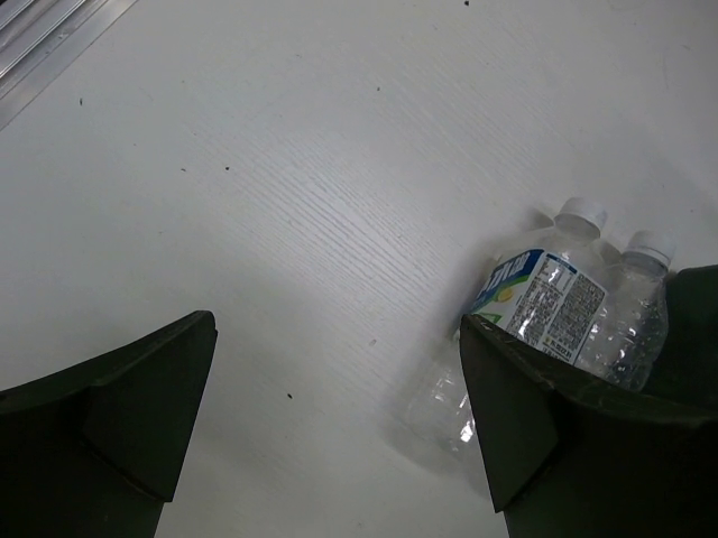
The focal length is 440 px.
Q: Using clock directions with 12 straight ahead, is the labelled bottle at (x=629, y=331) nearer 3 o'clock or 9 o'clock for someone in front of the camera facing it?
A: 9 o'clock
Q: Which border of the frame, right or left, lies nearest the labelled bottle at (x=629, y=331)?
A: right
